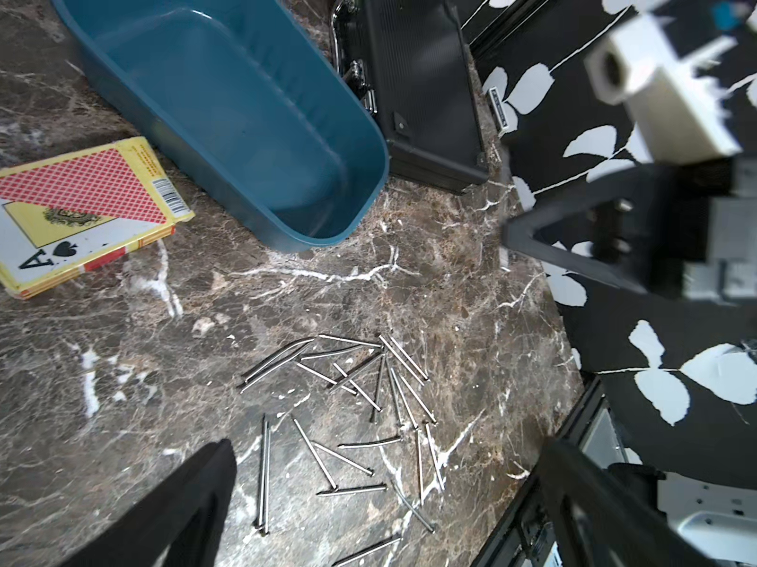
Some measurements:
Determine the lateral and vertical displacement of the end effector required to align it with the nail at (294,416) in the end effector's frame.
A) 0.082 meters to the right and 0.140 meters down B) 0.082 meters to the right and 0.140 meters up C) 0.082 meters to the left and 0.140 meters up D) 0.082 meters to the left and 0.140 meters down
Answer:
D
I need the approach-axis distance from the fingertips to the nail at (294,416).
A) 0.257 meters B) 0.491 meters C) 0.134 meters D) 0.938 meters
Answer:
C
